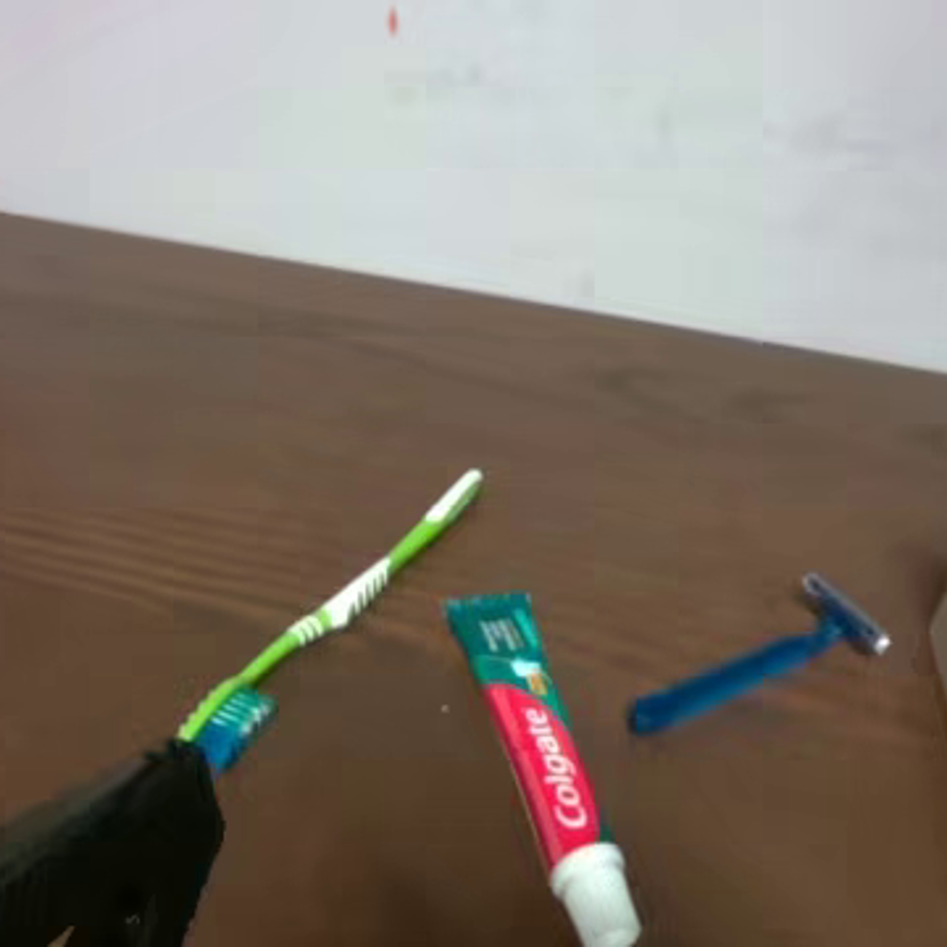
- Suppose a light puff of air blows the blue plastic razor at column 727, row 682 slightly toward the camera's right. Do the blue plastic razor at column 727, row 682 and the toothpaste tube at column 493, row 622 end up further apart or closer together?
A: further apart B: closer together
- A
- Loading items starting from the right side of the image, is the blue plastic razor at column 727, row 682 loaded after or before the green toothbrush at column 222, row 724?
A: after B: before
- B
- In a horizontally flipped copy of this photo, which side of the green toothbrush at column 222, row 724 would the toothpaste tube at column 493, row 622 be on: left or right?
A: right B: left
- B
